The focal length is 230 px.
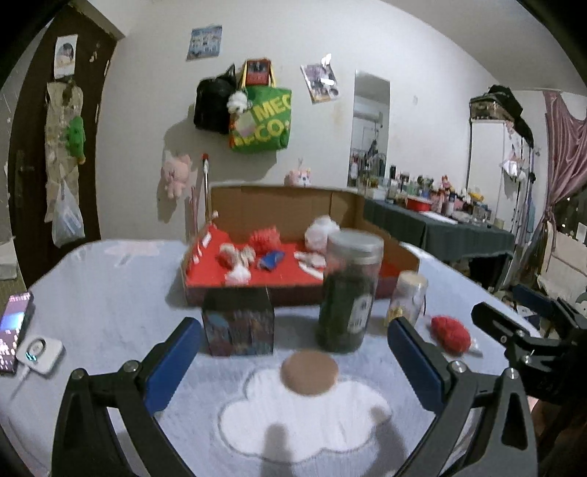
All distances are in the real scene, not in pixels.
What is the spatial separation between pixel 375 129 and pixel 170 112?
1354 millimetres

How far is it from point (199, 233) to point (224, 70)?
4.189ft

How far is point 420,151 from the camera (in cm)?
143.9

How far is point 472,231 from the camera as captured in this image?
0.962 meters

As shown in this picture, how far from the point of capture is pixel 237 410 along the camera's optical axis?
15.6 centimetres

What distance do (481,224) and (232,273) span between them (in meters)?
1.563

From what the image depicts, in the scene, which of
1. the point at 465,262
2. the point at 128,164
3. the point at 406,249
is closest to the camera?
the point at 406,249

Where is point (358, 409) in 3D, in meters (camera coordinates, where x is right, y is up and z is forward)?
(0.058, -0.139, 0.162)

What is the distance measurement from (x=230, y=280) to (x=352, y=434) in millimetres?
262

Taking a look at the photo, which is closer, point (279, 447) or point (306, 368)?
point (279, 447)

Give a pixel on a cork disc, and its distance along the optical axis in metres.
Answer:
(309,372), 0.191 metres

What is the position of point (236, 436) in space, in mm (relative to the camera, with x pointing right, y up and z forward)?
(-46, -144, 131)

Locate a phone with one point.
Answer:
(15, 328)

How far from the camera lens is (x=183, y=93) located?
3.234 feet

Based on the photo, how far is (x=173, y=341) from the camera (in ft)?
0.267

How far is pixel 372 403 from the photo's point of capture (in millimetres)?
167

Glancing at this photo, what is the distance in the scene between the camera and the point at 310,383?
0.586 feet

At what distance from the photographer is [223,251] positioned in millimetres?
370

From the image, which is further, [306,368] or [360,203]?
[360,203]
